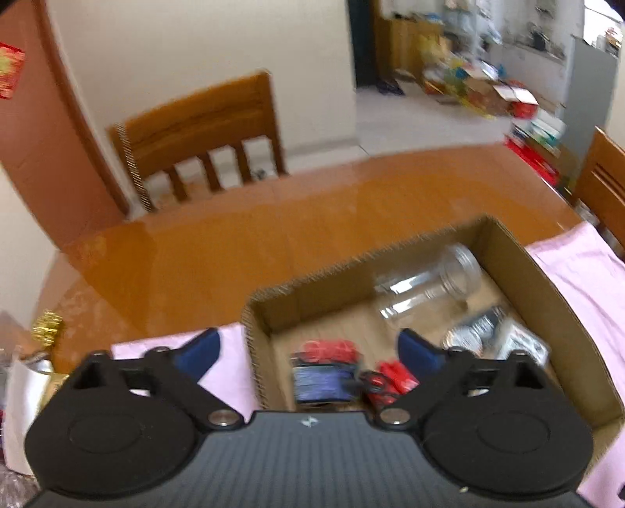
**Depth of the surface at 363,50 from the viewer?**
The surface at 363,50 sits about 294.5 cm away.

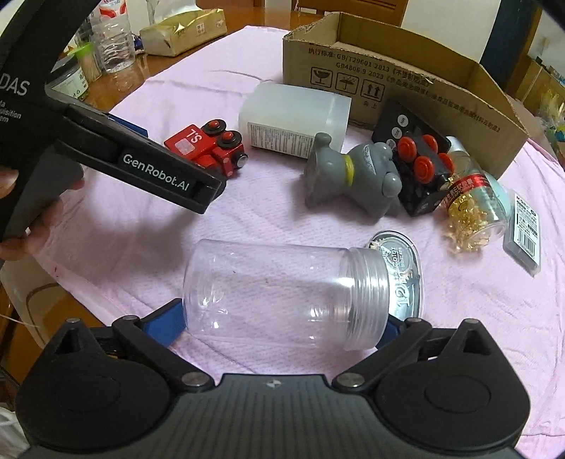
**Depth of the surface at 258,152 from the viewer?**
The surface at 258,152 sits about 21.0 cm away.

